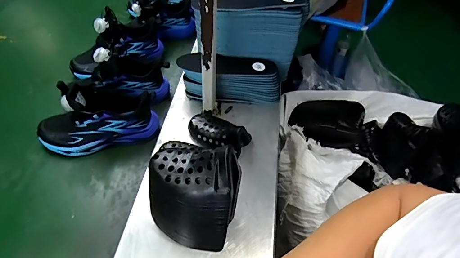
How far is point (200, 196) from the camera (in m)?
0.40
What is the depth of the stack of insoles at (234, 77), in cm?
66.2
